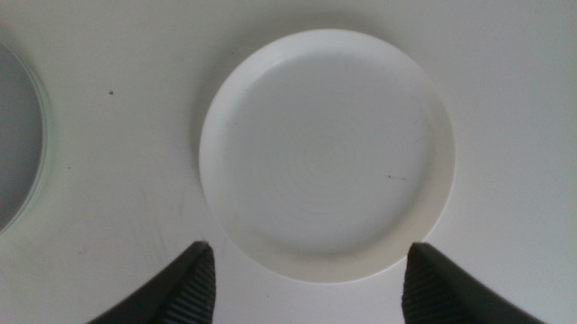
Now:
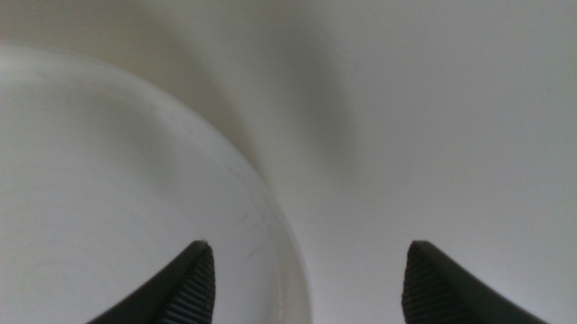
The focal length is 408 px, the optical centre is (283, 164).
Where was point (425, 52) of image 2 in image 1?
[497, 55]
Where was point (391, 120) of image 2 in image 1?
[484, 79]
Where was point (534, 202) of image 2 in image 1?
[546, 116]
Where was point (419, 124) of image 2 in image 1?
[495, 81]
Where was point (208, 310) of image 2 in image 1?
on the gripper
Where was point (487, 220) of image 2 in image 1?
[527, 123]
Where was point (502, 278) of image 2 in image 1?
[536, 150]
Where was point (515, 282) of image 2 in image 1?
[542, 153]
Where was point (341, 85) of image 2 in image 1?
[464, 65]
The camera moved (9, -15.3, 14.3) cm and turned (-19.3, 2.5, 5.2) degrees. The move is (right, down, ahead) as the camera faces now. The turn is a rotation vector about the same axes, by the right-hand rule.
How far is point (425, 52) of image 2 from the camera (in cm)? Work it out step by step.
In image 1: (497, 55)
Lens distortion: small
Without the rotation = (497, 55) rotated by (19.3, -2.5, -5.2) degrees = (491, -132)
Shift in y = -132 − 52 = -184 px
Pixels from centre = -132 − 164 = -296 px
Depth = (focal length × move down − pixels from centre × move ahead) / shift = (408 × (-15.3) − (-296) × 14.3) / (-184) = (-6242.4 − (-4232.8)) / (-184) = -2009.6 / (-184) = 10.9 cm
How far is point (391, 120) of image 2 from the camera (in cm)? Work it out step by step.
In image 1: (484, 79)
Lens distortion: small
Without the rotation = (484, 79) rotated by (19.3, -2.5, -5.2) degrees = (474, -99)
Shift in y = -99 − 120 = -219 px
Pixels from centre = -99 − 164 = -263 px
Depth = (focal length × move down − pixels from centre × move ahead) / shift = (408 × (-15.3) − (-263) × 14.3) / (-219) = (-6242.4 − (-3760.9)) / (-219) = -2481.5 / (-219) = 11.3 cm
